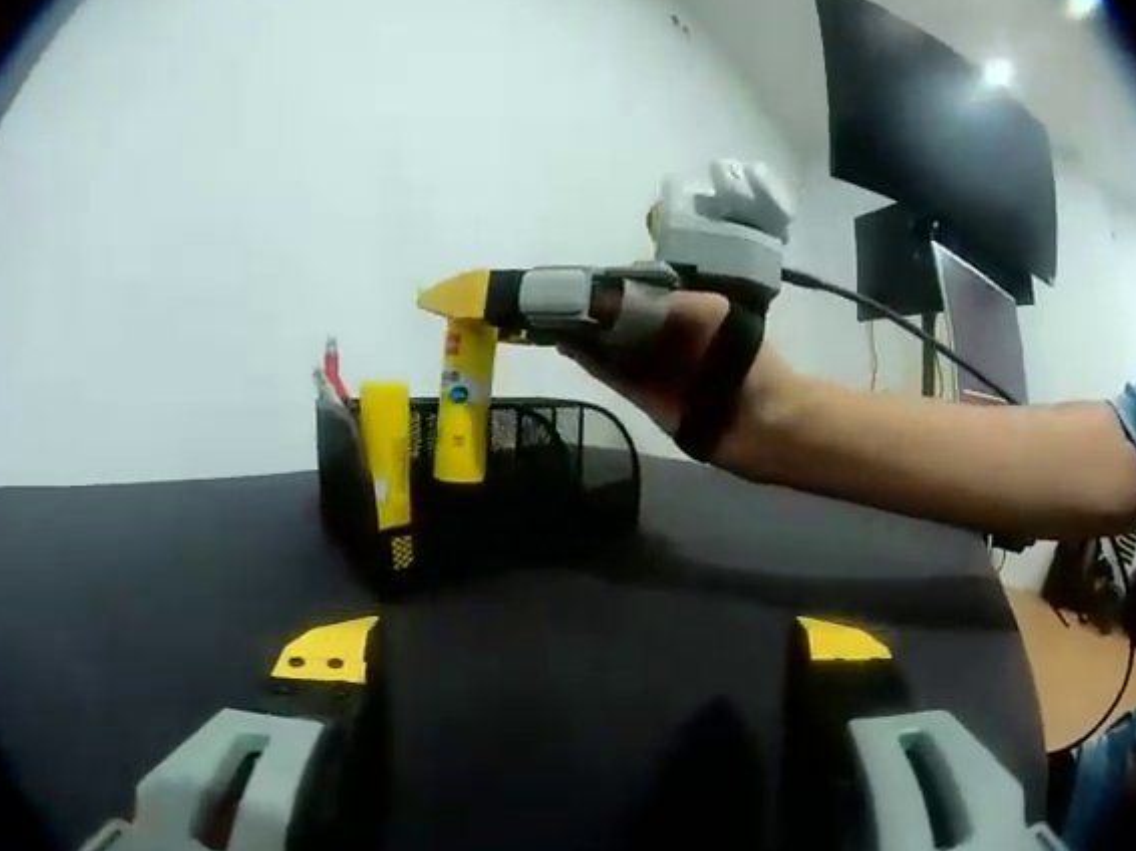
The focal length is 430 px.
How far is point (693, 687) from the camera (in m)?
0.142
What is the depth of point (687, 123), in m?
1.057
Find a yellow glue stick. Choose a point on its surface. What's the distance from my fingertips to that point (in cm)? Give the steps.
Where the fingertips would meet: at (567, 600), depth ~ 12.4 cm
Yellow glue stick: at (472, 342), depth ~ 22.2 cm
Forward = object depth - fingertip depth = 22.2 - 12.4 = 9.8 cm
Right of the fingertips ~ -5.3 cm
Down from the fingertips ~ -10.1 cm
Distance = sqrt(forward**2 + right**2 + down**2) = sqrt(9.8**2 + (-5.3)**2 + (-10.1)**2) = 15.0 cm
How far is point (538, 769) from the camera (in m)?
0.100
